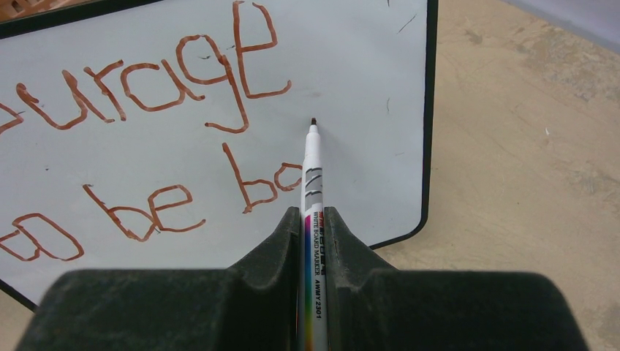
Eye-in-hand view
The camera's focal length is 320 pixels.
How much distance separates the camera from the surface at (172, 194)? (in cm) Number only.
18.8
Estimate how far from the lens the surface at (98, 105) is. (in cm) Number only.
15.1
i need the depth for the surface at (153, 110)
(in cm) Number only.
15.6
